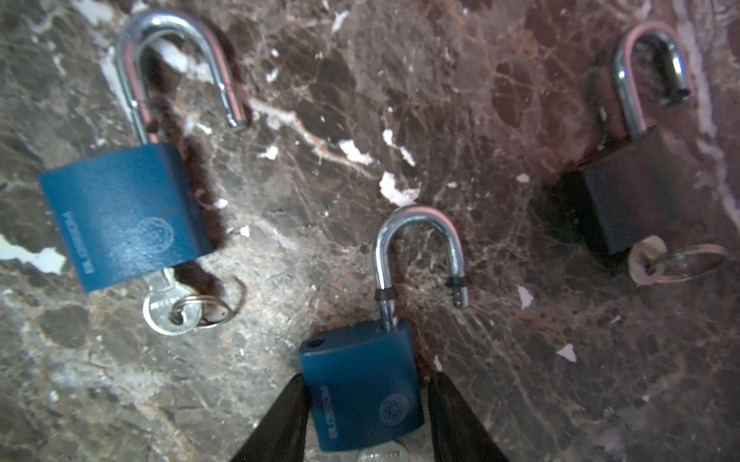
<question>If a robot asked for the leftmost of the shackle located at x=418, y=213 and the black padlock located at x=628, y=191 picked the shackle located at x=418, y=213, did it make a mistake?</question>
<answer>No.</answer>
<question>Were the black padlock located at x=628, y=191 dragged directly away from the gripper, would it drift left or right in this view?</question>
<answer>Right.</answer>
<question>Suppose the picture is drawn on a screen starting at its bottom row. Which shows up first, the blue padlock located at x=357, y=360 or the shackle located at x=418, y=213?</question>
<answer>The blue padlock.</answer>
